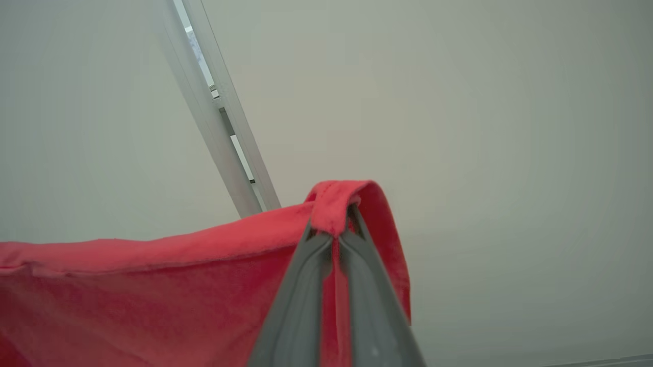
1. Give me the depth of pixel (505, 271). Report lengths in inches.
That's 17.0 in.
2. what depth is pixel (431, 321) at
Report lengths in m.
Roughly 0.490 m from the viewpoint.
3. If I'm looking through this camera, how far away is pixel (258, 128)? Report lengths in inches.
Pixel (258, 128) sits about 16.0 in away.
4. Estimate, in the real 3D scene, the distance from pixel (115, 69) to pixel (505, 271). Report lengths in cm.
Best guess: 75.2 cm.
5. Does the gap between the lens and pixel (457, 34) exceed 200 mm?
yes
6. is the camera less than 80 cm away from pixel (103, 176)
yes
